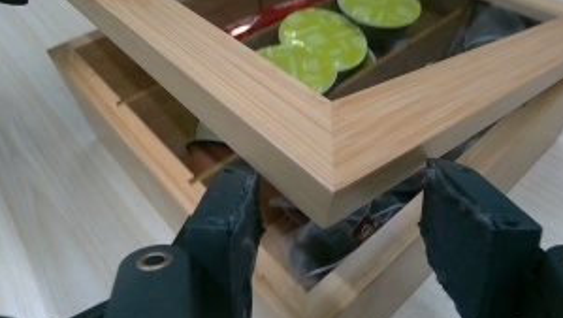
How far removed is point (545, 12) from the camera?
217 millimetres

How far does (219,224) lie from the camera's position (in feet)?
0.23

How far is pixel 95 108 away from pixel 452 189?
0.19m

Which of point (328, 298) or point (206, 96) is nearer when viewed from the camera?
point (206, 96)

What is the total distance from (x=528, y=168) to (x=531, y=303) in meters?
0.21

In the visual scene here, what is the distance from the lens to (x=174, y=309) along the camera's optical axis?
2.15 inches

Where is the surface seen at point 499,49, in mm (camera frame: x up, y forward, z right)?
(46, 168, 93)

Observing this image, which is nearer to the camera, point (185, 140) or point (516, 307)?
point (516, 307)

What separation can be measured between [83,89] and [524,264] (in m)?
0.22

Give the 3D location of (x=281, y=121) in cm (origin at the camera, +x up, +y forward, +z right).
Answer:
(0.8, 9.3, 0.0)

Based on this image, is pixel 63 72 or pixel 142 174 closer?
pixel 142 174

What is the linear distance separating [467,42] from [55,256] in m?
0.27

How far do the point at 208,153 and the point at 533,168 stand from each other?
20.4 cm

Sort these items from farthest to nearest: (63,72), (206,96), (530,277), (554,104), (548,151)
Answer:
(548,151), (63,72), (554,104), (206,96), (530,277)

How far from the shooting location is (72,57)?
243 millimetres

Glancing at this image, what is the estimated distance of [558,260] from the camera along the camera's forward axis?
0.06 m

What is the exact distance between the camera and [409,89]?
119 mm

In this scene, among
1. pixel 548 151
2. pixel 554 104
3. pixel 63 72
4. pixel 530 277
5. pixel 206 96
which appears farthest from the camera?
pixel 548 151

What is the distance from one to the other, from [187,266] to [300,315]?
77 mm

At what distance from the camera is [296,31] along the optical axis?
0.793 feet

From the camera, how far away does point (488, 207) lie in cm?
7.0

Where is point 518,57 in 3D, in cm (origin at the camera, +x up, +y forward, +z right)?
(4.2, 16.3, 9.8)

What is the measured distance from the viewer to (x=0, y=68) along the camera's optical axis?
0.38 metres
